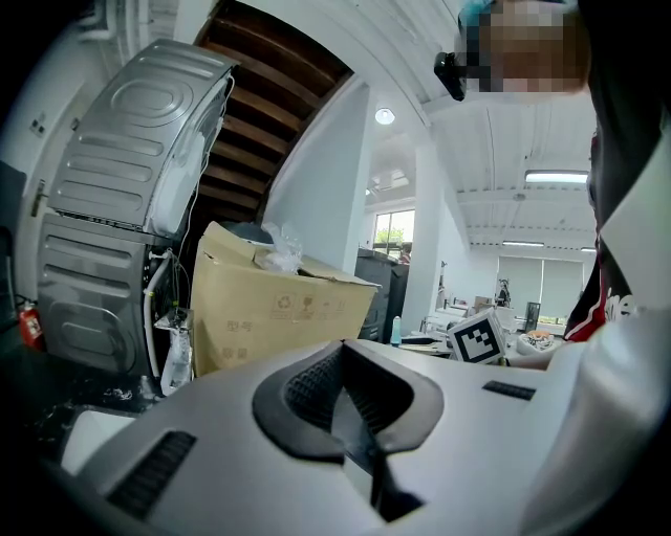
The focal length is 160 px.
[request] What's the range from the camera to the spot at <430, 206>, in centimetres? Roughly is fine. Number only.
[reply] 131
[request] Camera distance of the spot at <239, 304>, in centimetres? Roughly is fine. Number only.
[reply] 30
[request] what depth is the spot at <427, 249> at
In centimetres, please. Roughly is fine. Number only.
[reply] 130
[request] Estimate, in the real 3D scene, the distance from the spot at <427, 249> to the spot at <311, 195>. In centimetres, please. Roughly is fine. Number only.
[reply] 109
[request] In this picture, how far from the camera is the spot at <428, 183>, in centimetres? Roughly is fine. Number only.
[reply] 134
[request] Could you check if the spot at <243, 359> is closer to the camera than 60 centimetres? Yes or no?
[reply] yes
